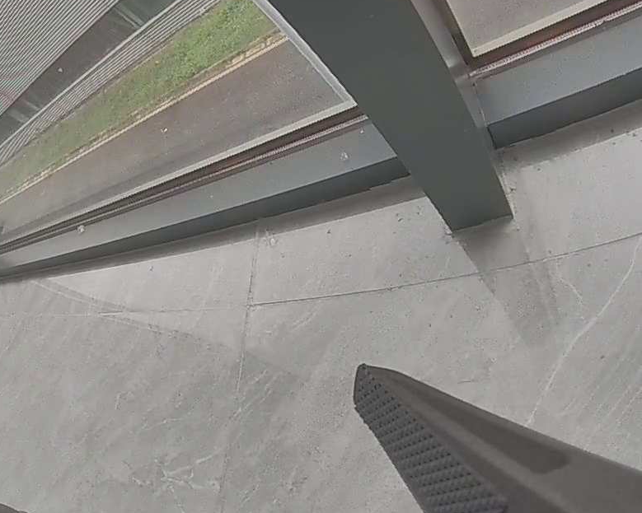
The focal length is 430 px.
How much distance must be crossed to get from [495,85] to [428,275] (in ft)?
0.682

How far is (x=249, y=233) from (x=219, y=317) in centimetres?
12.8

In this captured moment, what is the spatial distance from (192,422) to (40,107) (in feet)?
1.624

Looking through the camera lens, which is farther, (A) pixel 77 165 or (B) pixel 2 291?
(B) pixel 2 291

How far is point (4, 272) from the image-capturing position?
101.9 centimetres

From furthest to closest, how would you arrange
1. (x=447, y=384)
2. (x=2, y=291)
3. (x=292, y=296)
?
(x=2, y=291)
(x=292, y=296)
(x=447, y=384)

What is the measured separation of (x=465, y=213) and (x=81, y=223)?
0.732 meters

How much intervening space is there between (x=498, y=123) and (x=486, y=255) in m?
0.130

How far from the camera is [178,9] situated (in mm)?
374

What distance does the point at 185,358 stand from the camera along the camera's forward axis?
0.599 meters

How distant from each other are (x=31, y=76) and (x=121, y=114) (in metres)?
0.138

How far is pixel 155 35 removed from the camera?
0.400 metres

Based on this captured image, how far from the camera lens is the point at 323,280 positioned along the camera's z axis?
0.538m

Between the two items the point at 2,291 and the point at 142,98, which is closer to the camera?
the point at 142,98

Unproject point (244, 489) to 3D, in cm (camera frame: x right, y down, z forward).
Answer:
(-7.0, 26.9, 47.9)

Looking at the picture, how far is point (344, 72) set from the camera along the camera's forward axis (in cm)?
26.5

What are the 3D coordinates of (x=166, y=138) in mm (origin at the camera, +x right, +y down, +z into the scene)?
(-217, -168, 575)

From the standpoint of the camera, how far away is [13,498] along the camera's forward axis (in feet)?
2.126

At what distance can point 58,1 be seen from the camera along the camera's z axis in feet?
1.105

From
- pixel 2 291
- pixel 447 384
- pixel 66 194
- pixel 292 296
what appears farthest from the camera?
pixel 2 291

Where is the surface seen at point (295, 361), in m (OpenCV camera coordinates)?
(-0.026, 0.122, 0.515)

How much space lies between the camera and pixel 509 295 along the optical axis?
426 millimetres

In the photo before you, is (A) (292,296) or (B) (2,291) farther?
(B) (2,291)
